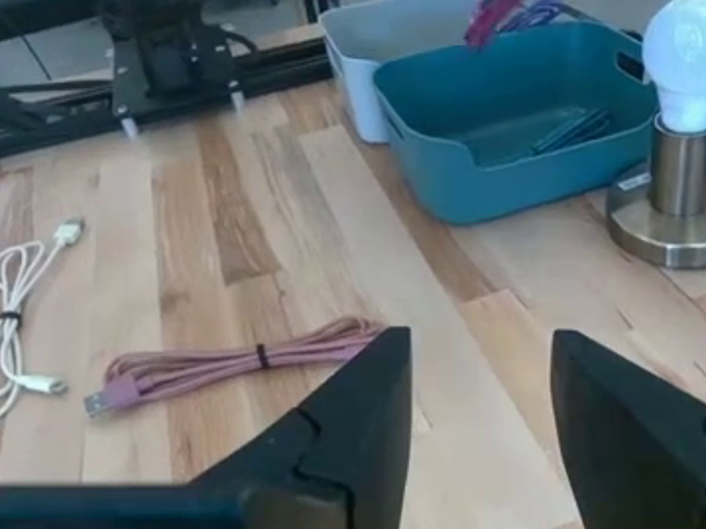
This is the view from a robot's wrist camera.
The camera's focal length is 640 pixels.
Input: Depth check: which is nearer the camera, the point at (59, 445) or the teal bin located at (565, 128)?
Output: point at (59, 445)
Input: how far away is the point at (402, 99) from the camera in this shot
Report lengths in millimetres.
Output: 509
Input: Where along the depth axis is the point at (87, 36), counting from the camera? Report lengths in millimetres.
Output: 920
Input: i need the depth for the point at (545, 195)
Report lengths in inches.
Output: 17.3
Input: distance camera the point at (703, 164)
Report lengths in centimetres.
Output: 36.5
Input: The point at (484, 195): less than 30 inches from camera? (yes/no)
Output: Yes
